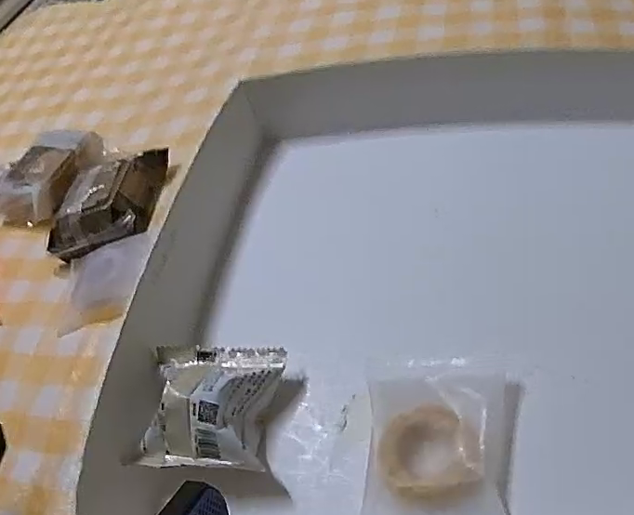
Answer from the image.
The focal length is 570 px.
distance from camera to the spot at pixel (353, 108)? Answer: Approx. 35 cm
Roughly how far is the spot at pixel (530, 76) from the spot at pixel (276, 410) in the actual scene? Answer: Approx. 23 cm
Give the 3D distance separating the spot at pixel (241, 510) and the spot at pixel (633, 409). Answer: Approx. 17 cm
How far is the spot at pixel (530, 76) from me, looking through this camera? Answer: Approx. 30 cm
At what distance from the camera does the spot at pixel (241, 510) appear? Answer: Approx. 22 cm
Is the spot at pixel (70, 248) less than 17 cm away from where the picture was taken? Answer: No
